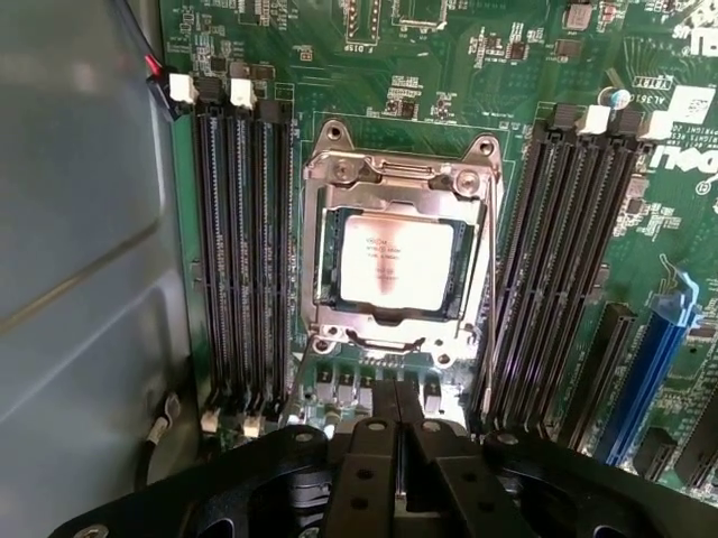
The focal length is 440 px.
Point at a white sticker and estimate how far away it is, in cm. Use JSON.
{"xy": [689, 107], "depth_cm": 15.1}
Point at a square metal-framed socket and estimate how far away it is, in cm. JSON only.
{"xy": [399, 226], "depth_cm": 16.9}
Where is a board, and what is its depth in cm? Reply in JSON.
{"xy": [479, 66], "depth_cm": 15.1}
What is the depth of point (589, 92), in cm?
15.2
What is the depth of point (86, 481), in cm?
14.5
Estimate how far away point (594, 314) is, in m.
0.188
